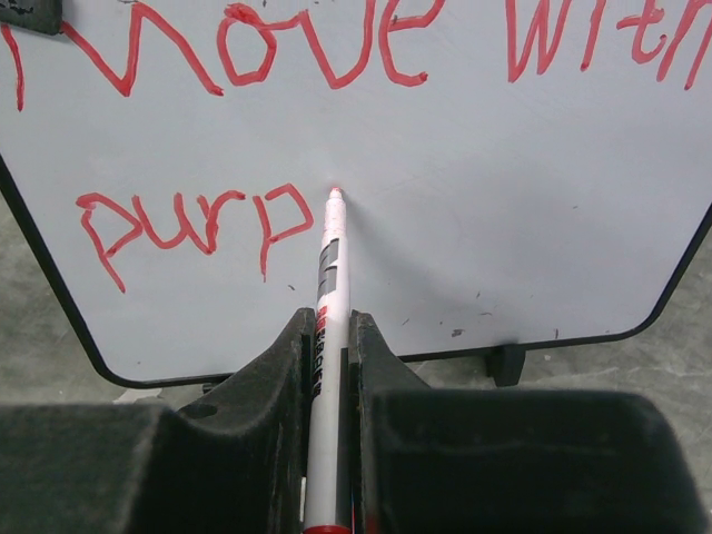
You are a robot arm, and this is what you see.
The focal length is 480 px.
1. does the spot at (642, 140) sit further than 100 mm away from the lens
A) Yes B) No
A
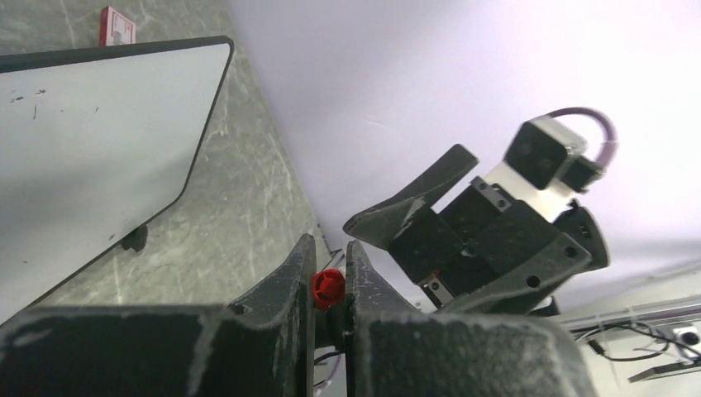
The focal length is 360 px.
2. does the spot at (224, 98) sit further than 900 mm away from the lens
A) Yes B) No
B
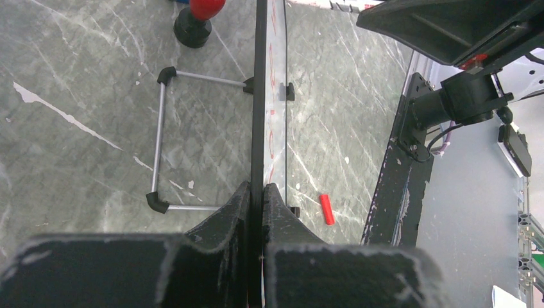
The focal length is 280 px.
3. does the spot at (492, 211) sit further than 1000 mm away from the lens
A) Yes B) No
B
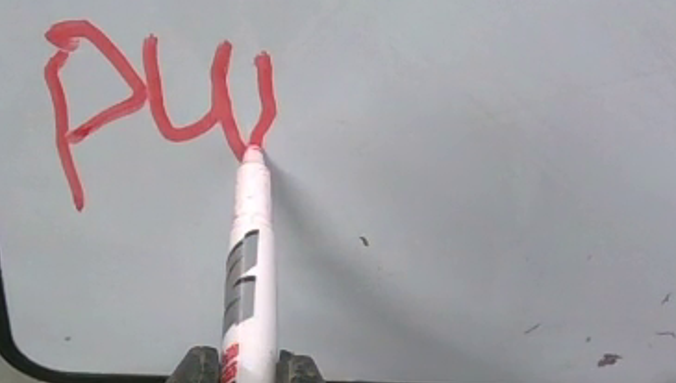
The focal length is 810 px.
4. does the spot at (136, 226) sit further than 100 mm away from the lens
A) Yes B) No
A
